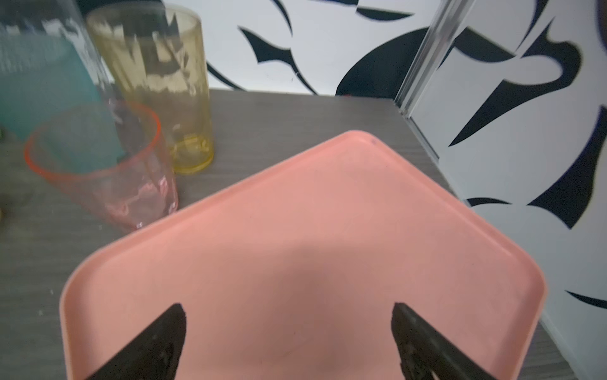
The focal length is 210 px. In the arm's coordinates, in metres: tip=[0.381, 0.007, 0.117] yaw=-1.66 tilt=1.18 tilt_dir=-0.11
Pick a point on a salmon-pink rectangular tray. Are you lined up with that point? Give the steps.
Salmon-pink rectangular tray: pixel (287, 263)
Spot straight below the gripper: (282, 346)
Error right in the picture: about 0.003 m
Error up in the picture: about 0.064 m
Picture right, in the arm's axes = (cos(yaw), sin(yaw)) = (cos(-1.66), sin(-1.66)) = (-0.089, -0.996)
Picture up, in the arm's axes = (-sin(yaw), cos(yaw)) = (0.996, -0.089)
Move = error right * picture right + error up * picture up = 0.003 * (-0.089, -0.996) + 0.064 * (0.996, -0.089) = (0.063, -0.009) m
New position = tip + move = (0.381, 0.007) + (0.063, -0.009) = (0.444, -0.002) m
Distance to move = sqrt(0.063^2 + (-0.009)^2) = 0.064 m
Lined up (within 0.02 m)? 0.064 >= 0.02, so no
